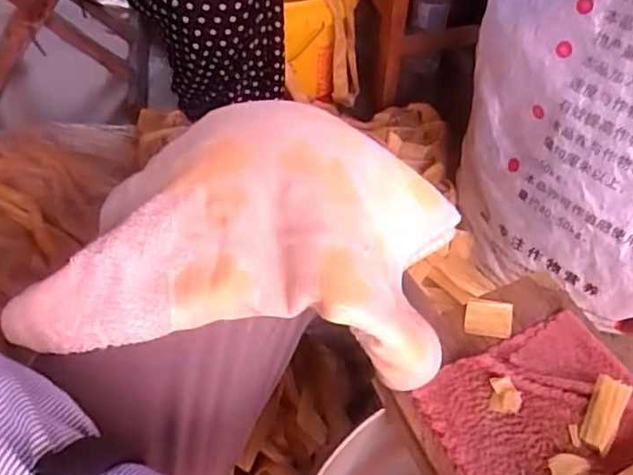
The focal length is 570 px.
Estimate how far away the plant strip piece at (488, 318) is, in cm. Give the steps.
Endpoints: (464, 318), (513, 318)
True size ≈ 3.5 cm
Size in the image = 513 - 464 = 49 px
Depth = focal length * true size / size in the image = 570 * 3.5 / 49 = 40.7 cm
